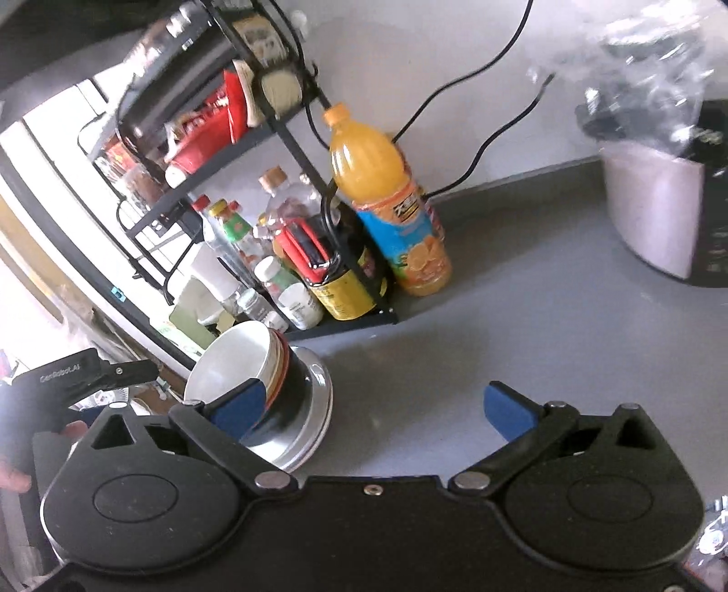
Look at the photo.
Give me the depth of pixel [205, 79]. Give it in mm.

It's 425 millimetres away.

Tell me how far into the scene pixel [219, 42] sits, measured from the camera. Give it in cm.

37.4 centimetres or so.

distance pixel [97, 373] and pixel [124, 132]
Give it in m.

Roughly 0.521 metres.

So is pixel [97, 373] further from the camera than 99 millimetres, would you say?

Yes.

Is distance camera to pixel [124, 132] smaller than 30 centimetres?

No.

